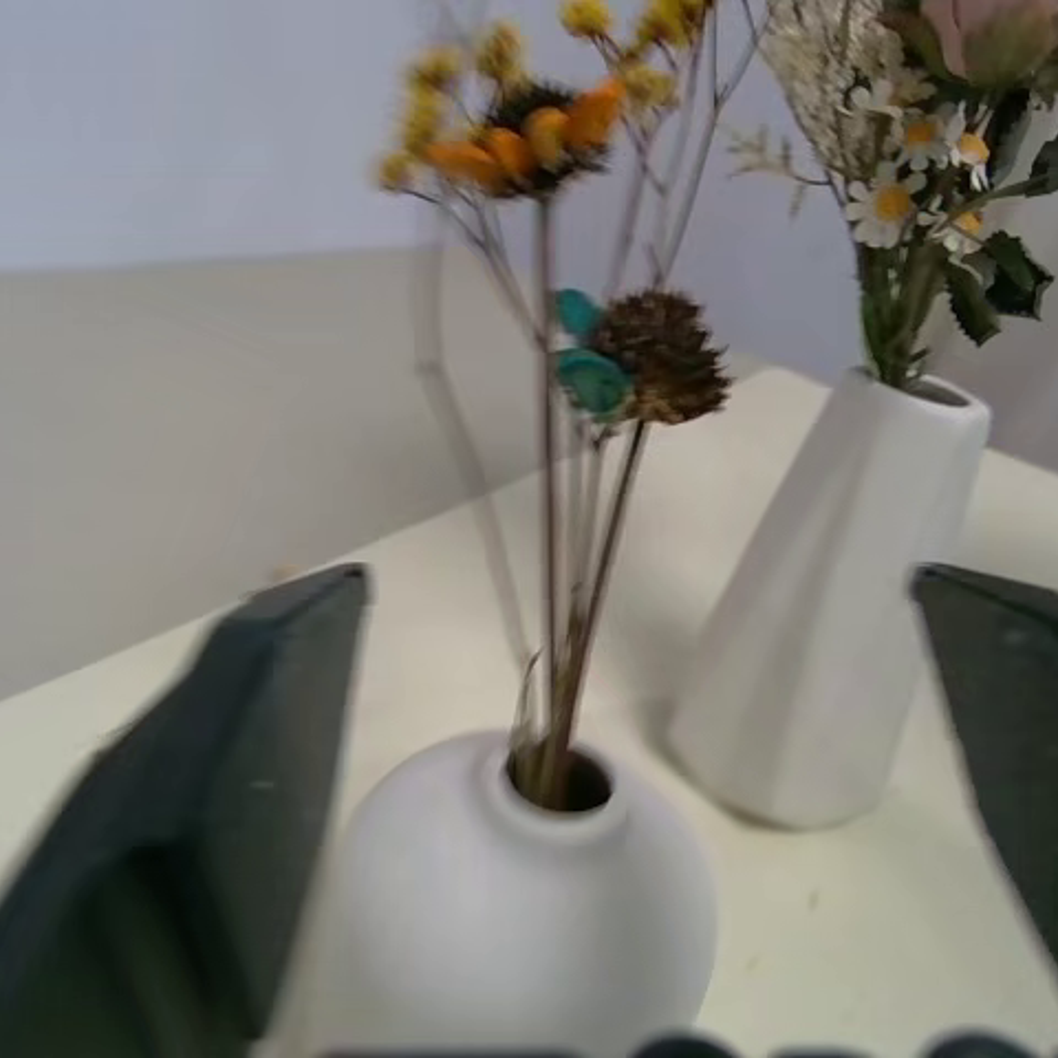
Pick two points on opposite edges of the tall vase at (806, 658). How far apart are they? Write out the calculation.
Physical span ≈ 14.0 cm
Opposite edges: (758, 819), (889, 389)
Apparent span = √((889 - 758)² + (819 - 389)²) = 450 px
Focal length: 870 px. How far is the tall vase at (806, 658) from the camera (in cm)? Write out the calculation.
Depth = focal length · physical span / apparent span = 870 · 14.0 / 450 = 27.1 cm
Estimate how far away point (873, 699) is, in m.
0.27
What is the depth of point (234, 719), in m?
0.07
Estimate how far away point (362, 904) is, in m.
0.14
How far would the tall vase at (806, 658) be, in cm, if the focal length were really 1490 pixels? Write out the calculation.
Depth = focal length · physical span / apparent span = 1490 · 14.0 / 450 = 46.4 cm
